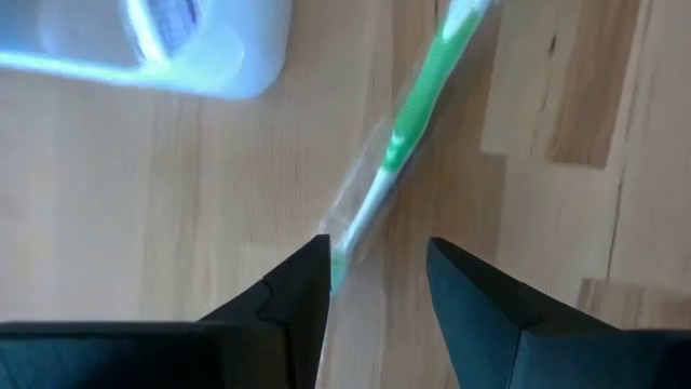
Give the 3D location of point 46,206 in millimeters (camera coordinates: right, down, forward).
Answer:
(-142, 4, 163)

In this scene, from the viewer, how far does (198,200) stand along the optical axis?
151 millimetres

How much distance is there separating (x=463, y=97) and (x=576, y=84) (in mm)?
40

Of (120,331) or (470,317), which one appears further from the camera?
(470,317)

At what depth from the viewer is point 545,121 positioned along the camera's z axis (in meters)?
0.128

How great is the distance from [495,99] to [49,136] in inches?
7.71

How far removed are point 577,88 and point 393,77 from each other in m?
0.066

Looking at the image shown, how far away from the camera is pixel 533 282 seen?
0.434 ft

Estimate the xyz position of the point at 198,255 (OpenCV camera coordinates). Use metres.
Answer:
(-0.066, 0.025, 0.153)

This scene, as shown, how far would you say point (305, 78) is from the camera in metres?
0.140

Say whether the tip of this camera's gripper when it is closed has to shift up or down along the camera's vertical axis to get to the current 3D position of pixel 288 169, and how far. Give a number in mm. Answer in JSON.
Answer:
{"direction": "up", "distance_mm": 31}

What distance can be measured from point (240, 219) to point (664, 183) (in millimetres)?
161

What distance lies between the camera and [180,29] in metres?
0.114

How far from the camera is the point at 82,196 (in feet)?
0.524

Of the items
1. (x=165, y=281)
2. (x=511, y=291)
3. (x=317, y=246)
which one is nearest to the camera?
(x=511, y=291)

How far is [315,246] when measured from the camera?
0.096 metres

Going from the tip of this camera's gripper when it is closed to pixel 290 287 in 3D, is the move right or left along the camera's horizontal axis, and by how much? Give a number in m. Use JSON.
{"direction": "left", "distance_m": 0.022}

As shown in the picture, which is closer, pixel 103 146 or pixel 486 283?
pixel 486 283

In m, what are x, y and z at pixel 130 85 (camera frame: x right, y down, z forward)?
(-0.096, -0.049, 0.152)

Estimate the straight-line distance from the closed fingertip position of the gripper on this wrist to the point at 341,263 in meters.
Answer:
0.036

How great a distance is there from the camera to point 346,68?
138 millimetres

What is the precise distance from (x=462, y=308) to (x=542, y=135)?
82 mm

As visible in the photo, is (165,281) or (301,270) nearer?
(301,270)

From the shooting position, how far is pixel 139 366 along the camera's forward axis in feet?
0.116

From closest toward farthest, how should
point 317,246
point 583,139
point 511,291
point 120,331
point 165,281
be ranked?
1. point 120,331
2. point 511,291
3. point 317,246
4. point 583,139
5. point 165,281

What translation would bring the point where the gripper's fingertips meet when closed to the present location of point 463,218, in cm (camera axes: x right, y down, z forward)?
(3.5, -1.1, 2.5)

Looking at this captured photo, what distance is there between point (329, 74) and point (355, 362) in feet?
0.387
